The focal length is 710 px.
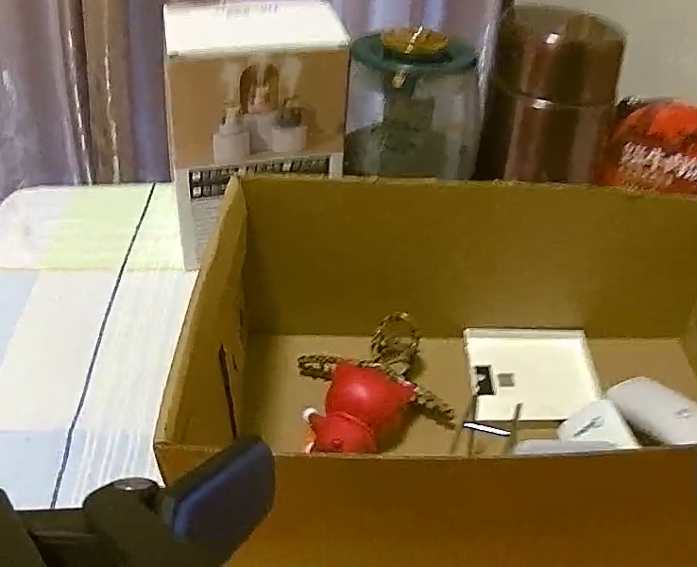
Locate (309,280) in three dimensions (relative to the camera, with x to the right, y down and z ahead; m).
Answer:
(-0.026, -0.002, 0.473)

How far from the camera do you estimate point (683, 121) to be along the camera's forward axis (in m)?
0.568

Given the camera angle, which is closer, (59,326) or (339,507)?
(339,507)

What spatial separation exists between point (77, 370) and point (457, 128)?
0.344 meters

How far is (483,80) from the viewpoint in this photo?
22.40 inches

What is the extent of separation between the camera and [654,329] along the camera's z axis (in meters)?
0.495

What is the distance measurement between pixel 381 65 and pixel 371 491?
34.6 centimetres

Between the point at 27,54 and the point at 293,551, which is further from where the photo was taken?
the point at 27,54

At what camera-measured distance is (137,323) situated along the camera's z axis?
0.513m

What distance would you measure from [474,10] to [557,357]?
1105 mm

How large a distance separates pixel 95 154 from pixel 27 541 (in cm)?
152.5

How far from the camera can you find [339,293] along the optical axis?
479 mm

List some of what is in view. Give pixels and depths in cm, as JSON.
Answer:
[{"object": "red toy", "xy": [362, 405], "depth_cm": 40.6}, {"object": "cardboard box", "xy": [489, 524], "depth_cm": 29.1}]

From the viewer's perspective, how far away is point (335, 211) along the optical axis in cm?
44.0

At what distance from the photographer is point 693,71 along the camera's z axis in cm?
73.5

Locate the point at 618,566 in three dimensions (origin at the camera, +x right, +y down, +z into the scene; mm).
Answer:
(133, 148, 324)

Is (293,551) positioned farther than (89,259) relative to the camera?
No

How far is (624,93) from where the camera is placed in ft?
2.973
